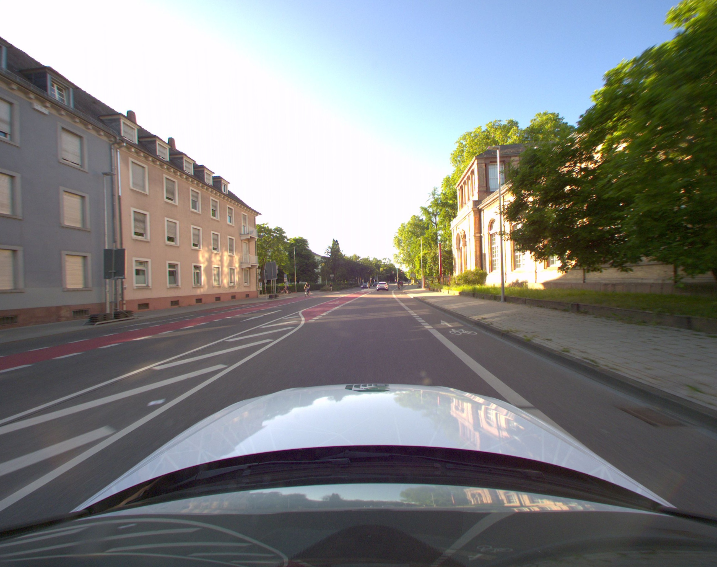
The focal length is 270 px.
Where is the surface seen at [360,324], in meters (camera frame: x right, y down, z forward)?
(-0.11, 1.52, 9.66)

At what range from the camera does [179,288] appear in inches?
885

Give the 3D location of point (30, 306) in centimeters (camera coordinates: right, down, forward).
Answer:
(-1605, 117, 1291)

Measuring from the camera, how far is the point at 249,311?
1619 cm

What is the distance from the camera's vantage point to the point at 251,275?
34407 millimetres

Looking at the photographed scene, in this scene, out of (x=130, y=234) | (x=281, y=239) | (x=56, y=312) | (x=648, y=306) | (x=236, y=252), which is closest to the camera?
(x=648, y=306)

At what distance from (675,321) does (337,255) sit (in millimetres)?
56617

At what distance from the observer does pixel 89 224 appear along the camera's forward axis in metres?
15.6

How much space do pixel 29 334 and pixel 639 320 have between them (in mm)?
21631

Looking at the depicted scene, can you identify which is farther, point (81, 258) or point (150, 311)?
point (150, 311)

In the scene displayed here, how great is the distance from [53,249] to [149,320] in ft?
19.0

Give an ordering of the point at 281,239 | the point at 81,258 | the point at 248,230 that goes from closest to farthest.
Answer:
the point at 81,258 < the point at 248,230 < the point at 281,239

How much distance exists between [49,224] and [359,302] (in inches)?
700

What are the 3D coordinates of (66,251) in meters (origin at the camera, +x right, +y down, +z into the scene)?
(-16.02, -1.61, 14.46)

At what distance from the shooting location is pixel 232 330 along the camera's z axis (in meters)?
8.92

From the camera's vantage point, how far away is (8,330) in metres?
11.7

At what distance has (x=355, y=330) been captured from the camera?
8.50 meters

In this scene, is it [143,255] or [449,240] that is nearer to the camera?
[143,255]

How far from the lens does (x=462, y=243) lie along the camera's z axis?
119ft

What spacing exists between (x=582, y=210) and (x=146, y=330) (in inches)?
643

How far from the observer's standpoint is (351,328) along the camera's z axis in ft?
28.9

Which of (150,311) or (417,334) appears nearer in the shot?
(417,334)

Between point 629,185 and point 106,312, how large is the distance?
23.8 meters
